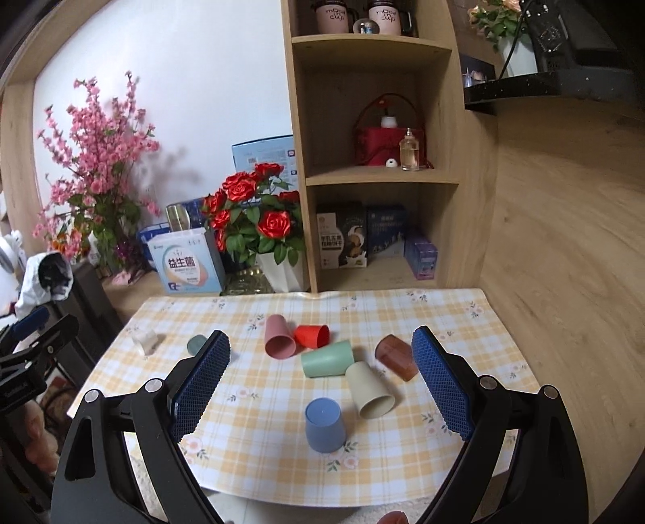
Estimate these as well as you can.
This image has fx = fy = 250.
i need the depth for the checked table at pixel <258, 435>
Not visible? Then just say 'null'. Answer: Roughly 38.3 centimetres from the viewpoint.
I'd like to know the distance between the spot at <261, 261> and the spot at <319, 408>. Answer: roughly 48.2 centimetres
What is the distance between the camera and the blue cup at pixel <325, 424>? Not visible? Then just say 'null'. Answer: Maybe 30.9 centimetres.
